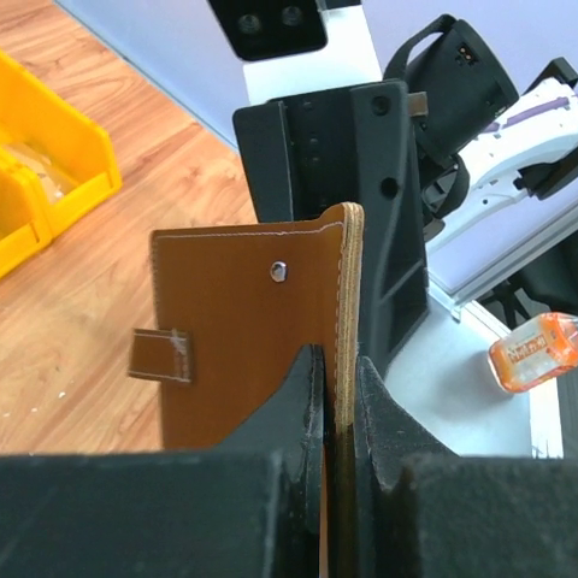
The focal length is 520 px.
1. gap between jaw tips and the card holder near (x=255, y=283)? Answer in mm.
41 millimetres.
